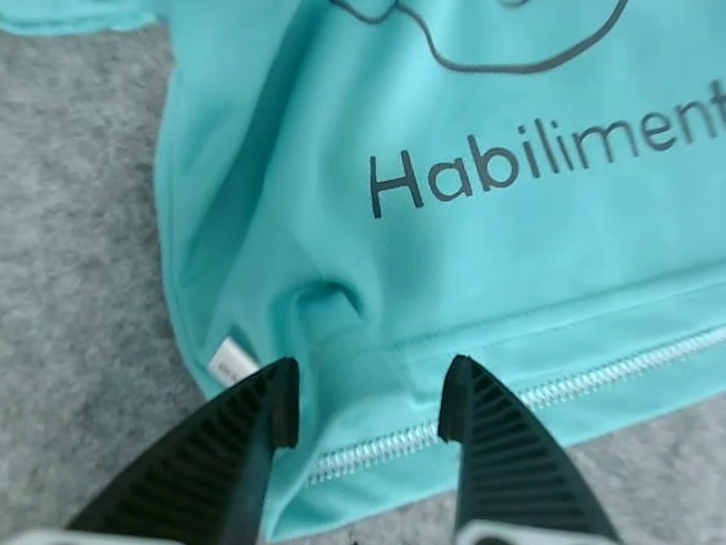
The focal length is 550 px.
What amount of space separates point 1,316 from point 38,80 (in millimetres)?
76

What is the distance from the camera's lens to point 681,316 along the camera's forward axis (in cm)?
17.5

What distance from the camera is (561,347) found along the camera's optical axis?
16.8 centimetres

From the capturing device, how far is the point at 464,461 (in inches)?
3.70

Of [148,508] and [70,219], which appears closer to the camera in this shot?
[148,508]

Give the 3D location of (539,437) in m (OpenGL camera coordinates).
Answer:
(0.031, -0.029, -0.098)

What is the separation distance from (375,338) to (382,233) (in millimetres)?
34

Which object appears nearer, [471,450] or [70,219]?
[471,450]

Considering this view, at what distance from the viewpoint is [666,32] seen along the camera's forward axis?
19.1 centimetres

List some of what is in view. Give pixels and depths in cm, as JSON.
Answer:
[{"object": "teal shirt", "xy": [480, 274], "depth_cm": 16.5}]

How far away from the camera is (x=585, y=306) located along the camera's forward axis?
0.561 ft

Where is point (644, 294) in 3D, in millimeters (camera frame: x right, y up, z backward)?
(87, -7, -175)

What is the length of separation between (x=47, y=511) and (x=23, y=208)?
8.8cm

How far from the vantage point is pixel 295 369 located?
124 millimetres

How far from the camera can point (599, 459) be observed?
16.8 cm

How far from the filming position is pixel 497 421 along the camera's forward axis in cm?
10.3

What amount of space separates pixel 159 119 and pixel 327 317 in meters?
0.09
